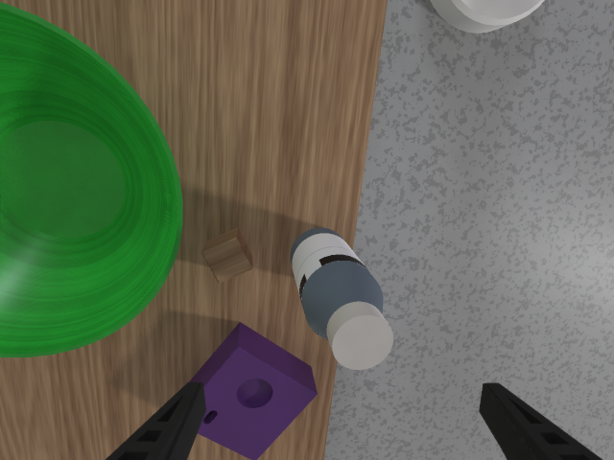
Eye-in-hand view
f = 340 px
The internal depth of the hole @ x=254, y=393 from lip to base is 0.6 cm.
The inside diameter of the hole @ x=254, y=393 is 2.7 cm.
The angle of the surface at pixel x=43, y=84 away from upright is 43 deg.
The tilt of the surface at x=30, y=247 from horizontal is 43 deg.
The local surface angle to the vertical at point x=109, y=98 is 38 deg.
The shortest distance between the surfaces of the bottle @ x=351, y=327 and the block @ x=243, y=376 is 6.0 cm.
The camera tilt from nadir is 18 deg.
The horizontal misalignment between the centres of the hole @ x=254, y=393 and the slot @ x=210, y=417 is 3.9 cm.
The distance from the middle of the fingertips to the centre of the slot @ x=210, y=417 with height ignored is 13.3 cm.
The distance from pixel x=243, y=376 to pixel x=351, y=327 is 13.4 cm.
